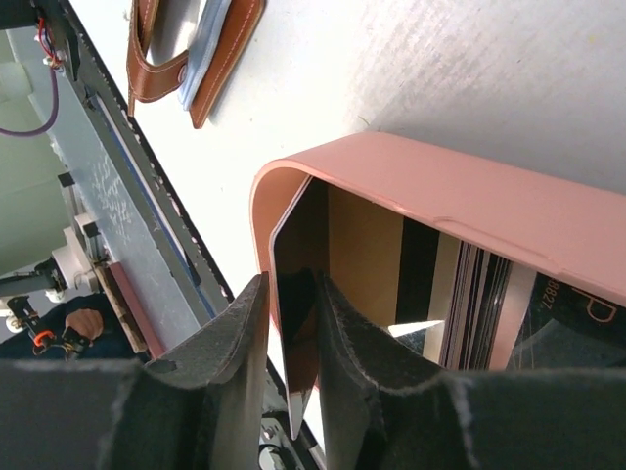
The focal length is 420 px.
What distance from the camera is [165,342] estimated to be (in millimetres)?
695

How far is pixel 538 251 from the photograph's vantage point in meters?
0.08

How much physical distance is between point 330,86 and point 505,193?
0.292ft

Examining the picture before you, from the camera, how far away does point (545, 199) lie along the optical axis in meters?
0.09

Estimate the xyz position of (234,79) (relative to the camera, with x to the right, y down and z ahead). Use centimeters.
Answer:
(-4.1, -8.0, 21.5)

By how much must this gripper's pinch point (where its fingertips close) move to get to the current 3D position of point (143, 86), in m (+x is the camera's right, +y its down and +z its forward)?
(-0.070, -0.084, 0.039)

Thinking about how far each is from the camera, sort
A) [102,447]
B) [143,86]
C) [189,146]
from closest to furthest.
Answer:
[102,447] < [143,86] < [189,146]

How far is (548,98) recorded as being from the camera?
0.341 ft

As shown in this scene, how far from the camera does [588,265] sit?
7.1 cm

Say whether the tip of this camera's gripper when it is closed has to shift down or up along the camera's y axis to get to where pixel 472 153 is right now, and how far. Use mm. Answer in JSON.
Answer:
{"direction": "up", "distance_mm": 41}

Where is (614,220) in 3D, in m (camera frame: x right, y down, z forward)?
(0.058, -0.003, 0.083)

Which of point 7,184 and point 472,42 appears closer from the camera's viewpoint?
point 472,42

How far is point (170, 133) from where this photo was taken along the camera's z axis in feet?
1.04

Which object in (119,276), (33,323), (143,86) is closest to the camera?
(143,86)

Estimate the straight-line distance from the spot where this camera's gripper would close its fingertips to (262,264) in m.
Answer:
0.02

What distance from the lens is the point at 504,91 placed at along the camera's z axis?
11.1 cm

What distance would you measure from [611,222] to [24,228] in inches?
80.95

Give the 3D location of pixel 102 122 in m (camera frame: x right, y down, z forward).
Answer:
(-0.232, -0.123, 0.453)

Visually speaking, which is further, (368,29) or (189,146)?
(189,146)

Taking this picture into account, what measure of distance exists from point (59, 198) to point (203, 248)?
1.62 meters

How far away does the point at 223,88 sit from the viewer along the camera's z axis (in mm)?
227

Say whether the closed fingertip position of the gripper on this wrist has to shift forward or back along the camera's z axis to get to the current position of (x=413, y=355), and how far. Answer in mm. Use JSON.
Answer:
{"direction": "back", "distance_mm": 70}

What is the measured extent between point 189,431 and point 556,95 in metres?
0.11

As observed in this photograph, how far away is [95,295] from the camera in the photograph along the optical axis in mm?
1063

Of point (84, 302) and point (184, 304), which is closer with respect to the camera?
point (184, 304)

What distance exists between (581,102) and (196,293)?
0.38 meters

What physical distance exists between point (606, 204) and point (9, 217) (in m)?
1.97
